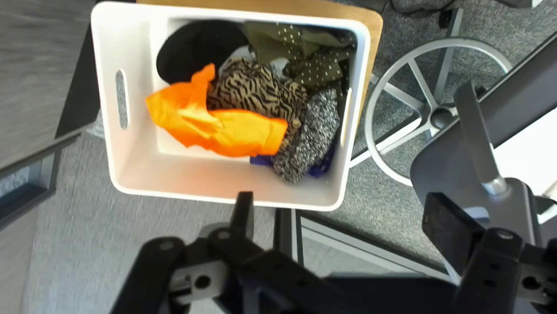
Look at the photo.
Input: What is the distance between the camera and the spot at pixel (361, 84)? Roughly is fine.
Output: About 45 centimetres
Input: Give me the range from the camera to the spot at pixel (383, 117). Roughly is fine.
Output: About 133 centimetres
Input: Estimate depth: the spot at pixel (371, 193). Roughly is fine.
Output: About 148 centimetres
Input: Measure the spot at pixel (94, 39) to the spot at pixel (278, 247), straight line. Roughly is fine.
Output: About 95 centimetres
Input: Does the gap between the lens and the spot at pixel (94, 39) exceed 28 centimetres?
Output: Yes
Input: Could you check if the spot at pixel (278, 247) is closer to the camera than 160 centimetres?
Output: Yes
